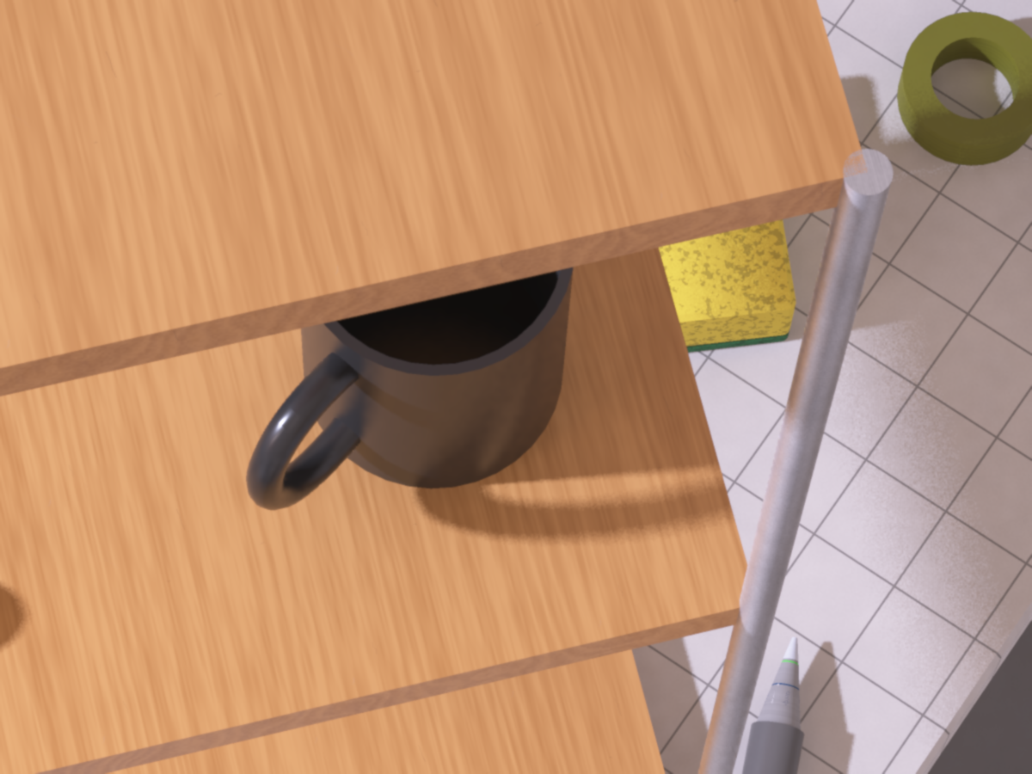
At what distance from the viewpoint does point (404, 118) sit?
3.071 feet

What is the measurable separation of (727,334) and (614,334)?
13.16 inches

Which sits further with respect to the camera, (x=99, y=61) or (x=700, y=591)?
(x=700, y=591)

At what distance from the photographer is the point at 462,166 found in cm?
93.3

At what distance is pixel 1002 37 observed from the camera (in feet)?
5.310

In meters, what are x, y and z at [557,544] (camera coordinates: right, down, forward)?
(0.011, 0.043, 1.229)

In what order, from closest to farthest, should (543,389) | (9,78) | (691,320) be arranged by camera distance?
(9,78) → (543,389) → (691,320)

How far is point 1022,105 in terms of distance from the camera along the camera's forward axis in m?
1.610

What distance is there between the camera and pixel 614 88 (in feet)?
3.082

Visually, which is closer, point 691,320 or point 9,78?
point 9,78

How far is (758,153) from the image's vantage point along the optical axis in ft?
3.068

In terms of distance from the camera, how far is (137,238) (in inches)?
36.44

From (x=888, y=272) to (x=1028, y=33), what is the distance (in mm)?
109

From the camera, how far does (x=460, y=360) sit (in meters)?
1.242

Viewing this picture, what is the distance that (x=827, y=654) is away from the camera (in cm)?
155.9

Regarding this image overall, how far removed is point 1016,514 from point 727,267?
13.4 cm

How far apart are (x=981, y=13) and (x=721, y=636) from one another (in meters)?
0.250

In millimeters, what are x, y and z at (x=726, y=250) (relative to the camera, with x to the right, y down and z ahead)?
(74, -48, 1571)

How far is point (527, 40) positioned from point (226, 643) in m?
0.320

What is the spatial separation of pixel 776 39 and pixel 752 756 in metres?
0.619

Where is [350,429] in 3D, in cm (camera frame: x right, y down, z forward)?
(-4.5, 1.1, 121.0)

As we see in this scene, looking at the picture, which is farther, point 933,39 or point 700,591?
point 933,39

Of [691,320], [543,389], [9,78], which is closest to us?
[9,78]
